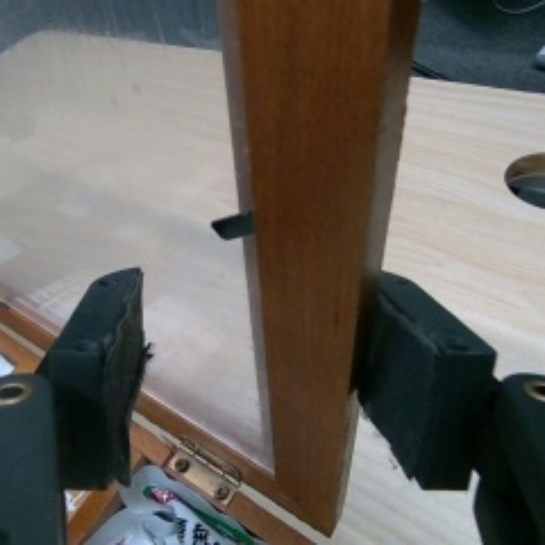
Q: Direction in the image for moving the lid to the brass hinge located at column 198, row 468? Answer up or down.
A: Down
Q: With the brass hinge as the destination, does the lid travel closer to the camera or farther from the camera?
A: Farther
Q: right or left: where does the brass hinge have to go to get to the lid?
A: Left
